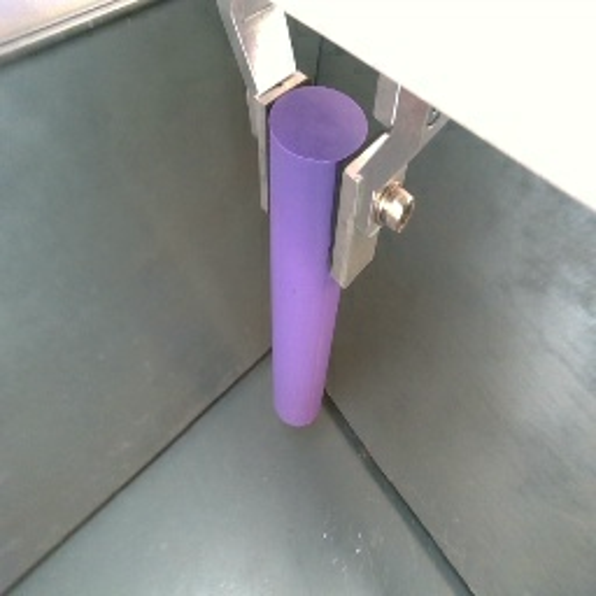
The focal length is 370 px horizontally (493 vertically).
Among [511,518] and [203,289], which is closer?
[511,518]

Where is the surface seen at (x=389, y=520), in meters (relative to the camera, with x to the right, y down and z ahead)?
(0.072, 0.119, 0.262)

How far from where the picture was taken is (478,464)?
234 mm

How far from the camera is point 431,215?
25.3 cm

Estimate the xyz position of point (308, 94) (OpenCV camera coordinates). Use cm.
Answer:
(0.7, -5.7, 13.5)

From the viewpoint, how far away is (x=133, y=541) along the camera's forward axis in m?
0.253

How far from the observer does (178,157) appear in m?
0.260

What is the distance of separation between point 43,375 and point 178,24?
19.9cm

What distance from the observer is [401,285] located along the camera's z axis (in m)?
0.263

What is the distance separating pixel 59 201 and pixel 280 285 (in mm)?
159

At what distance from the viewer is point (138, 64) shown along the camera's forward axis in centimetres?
24.3

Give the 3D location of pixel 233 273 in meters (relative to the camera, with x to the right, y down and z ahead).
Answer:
(-0.045, -0.016, 0.289)

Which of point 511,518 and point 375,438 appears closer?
point 511,518

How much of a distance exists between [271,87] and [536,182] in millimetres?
184

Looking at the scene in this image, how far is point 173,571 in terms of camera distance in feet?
0.804

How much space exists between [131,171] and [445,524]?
10.92 inches

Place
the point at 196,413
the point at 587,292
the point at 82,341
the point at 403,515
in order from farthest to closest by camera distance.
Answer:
1. the point at 196,413
2. the point at 403,515
3. the point at 82,341
4. the point at 587,292

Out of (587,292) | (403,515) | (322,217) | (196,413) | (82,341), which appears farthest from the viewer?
(196,413)

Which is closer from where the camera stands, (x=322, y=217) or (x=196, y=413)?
(x=322, y=217)

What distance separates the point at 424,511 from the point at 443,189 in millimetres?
167

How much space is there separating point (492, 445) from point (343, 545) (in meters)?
0.112

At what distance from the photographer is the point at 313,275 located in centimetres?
15.6

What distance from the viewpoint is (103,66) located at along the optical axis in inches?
9.17
